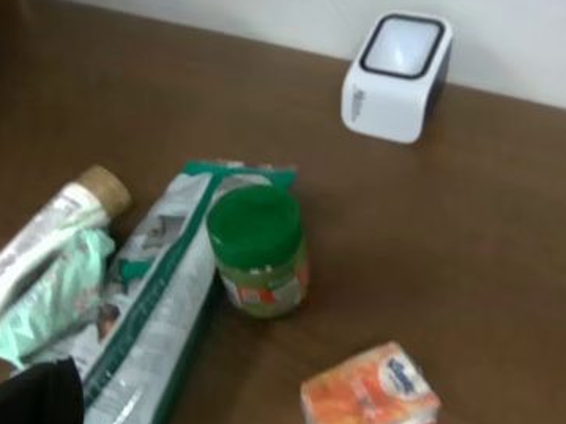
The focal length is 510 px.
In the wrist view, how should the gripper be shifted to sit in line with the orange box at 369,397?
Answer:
Right by 30 mm, then down by 172 mm
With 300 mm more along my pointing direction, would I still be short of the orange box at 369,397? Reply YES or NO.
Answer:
NO
